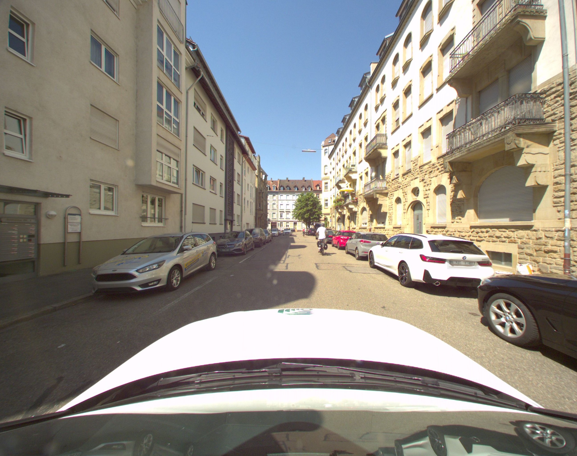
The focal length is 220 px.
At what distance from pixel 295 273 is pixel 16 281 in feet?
25.5

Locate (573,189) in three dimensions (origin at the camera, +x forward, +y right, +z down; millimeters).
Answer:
(5956, 7737, -1006)

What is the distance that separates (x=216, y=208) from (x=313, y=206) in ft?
122

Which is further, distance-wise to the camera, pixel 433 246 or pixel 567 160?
pixel 567 160

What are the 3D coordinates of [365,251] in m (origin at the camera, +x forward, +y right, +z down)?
(10.59, 3.59, 1.18)

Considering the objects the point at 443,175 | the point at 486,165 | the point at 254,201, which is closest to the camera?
the point at 486,165

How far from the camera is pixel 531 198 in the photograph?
23.0 ft

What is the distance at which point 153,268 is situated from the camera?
5.12 meters

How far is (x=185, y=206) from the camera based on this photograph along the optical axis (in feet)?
48.1

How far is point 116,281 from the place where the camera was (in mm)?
4699

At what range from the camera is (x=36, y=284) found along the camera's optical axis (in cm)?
575

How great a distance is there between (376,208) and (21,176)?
811 inches

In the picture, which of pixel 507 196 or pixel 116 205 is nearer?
pixel 507 196

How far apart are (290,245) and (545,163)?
48.4 feet

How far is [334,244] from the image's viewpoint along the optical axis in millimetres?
18019

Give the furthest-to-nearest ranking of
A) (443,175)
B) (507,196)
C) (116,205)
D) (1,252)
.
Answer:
1. (443,175)
2. (116,205)
3. (507,196)
4. (1,252)

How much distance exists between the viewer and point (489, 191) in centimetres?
867

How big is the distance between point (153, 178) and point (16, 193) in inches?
186

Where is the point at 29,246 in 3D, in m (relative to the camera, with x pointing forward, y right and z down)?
(6.22, -7.58, 0.57)

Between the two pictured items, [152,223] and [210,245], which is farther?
[152,223]

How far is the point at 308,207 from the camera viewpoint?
177 ft

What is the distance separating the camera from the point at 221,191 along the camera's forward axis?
74.2 ft

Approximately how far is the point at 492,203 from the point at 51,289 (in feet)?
47.8
